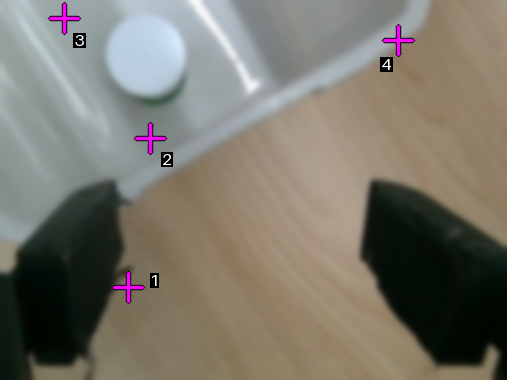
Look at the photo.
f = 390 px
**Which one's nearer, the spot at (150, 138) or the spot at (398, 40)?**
the spot at (398, 40)

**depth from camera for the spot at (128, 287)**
10.2 inches

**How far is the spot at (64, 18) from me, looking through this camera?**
9.0 inches

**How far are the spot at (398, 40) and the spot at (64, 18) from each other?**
7.9 inches

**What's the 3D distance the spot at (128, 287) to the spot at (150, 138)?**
4.1 inches

